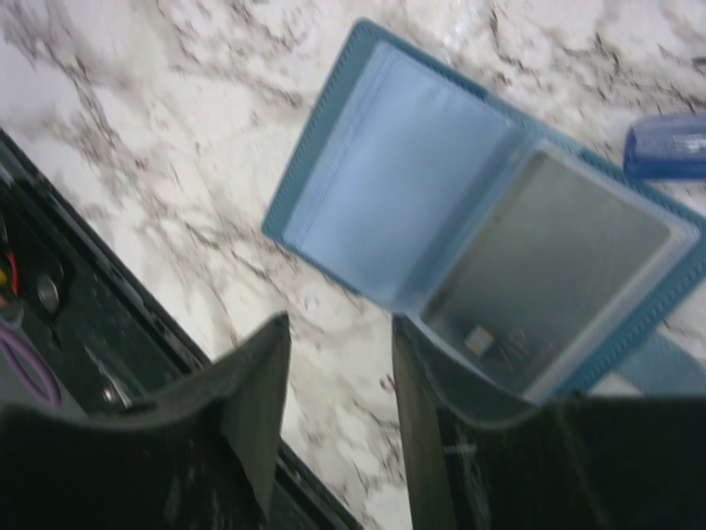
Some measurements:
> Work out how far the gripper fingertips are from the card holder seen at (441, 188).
6.9 cm
